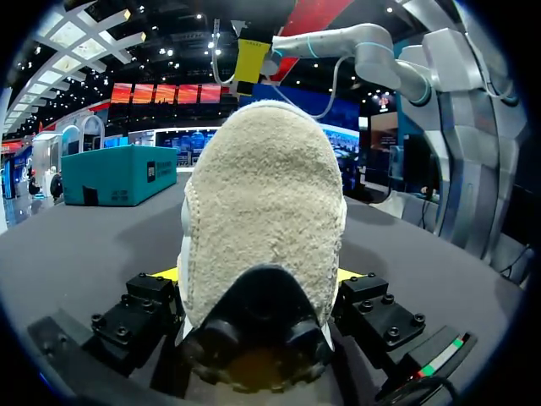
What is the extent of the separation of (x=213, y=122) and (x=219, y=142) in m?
5.399

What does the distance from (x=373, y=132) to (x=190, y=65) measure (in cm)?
568.3

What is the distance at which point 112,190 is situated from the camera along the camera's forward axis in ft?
0.994

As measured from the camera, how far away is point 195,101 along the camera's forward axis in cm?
440.7

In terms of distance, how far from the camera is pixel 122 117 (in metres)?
3.882

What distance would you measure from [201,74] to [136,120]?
2.480m

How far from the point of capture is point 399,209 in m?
1.072

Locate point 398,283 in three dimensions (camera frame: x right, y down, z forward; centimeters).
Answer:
(13.6, 8.3, 13.1)

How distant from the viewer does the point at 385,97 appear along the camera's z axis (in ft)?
11.378

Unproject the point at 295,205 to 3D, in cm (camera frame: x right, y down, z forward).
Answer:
(1.1, 0.1, 6.5)

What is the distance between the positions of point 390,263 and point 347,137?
293.1cm

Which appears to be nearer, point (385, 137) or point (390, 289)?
point (390, 289)

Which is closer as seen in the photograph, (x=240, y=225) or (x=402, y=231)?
(x=240, y=225)

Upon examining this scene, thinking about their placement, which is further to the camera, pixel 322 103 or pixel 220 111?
pixel 220 111

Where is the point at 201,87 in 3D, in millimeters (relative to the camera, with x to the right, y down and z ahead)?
(-1911, -3448, 4313)

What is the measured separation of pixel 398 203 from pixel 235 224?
148.5cm

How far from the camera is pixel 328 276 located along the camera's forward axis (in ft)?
0.206

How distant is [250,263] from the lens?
59mm

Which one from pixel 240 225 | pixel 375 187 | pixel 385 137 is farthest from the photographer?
pixel 375 187

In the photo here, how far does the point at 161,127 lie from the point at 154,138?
40.0 cm

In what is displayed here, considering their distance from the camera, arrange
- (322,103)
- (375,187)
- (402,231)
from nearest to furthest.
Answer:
(402,231)
(322,103)
(375,187)

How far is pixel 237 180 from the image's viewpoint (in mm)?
65

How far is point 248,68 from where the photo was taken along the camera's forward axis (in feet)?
0.372
